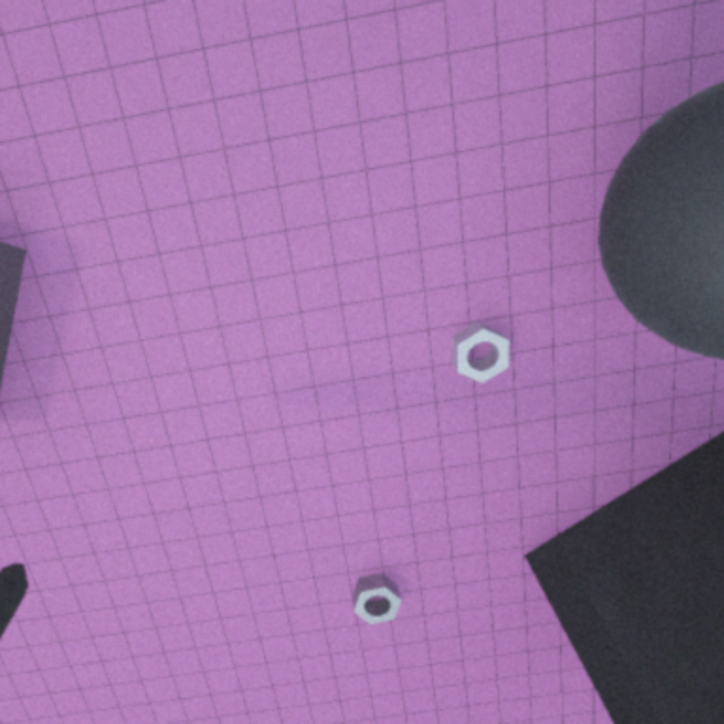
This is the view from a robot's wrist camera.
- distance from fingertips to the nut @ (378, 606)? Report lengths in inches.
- My estimate: 4.1 in.
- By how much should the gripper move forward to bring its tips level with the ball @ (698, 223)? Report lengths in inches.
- Estimated 1.1 in.
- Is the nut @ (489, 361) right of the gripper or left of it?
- Looks like right.
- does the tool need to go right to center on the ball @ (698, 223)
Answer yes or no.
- yes
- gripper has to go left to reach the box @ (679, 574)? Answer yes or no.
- no
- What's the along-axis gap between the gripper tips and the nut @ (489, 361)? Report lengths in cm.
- The nut @ (489, 361): 7.0 cm.
